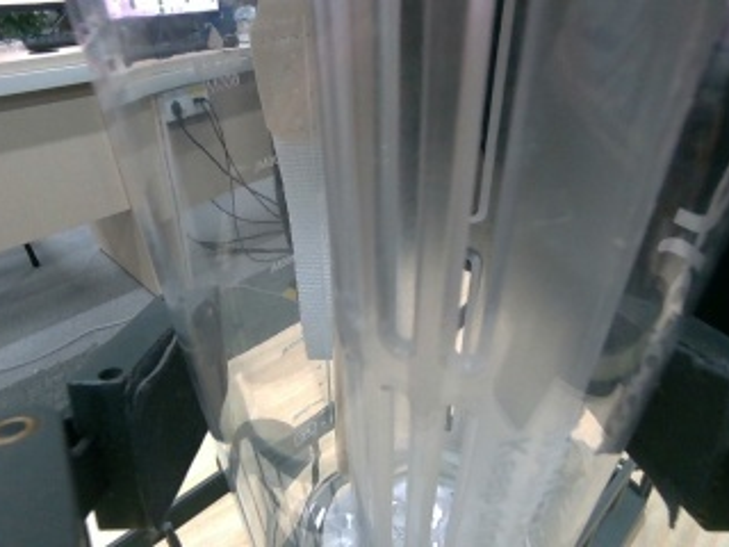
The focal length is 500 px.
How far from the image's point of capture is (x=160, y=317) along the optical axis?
83mm

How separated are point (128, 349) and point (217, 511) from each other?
0.713ft

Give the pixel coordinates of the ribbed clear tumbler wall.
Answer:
[427,263]

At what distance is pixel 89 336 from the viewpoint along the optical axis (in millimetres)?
1459

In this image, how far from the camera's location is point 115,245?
5.676 ft

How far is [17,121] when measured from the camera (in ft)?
3.844

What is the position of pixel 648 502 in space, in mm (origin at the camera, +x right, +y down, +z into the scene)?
(145, 117, 251)

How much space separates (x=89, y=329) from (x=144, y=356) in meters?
1.634

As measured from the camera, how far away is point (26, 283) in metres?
1.729

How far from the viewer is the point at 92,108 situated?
1264mm

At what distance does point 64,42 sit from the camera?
4.320ft

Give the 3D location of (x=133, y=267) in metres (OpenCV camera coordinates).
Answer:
(-0.792, -0.019, 1.686)

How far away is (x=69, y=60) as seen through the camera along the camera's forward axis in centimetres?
121.3
